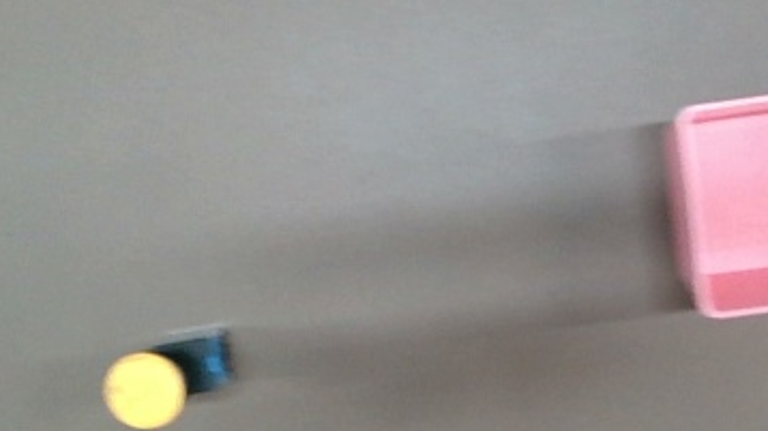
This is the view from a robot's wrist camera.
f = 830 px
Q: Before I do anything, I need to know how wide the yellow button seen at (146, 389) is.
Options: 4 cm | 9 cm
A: 4 cm
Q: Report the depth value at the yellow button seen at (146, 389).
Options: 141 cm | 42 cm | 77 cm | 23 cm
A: 42 cm
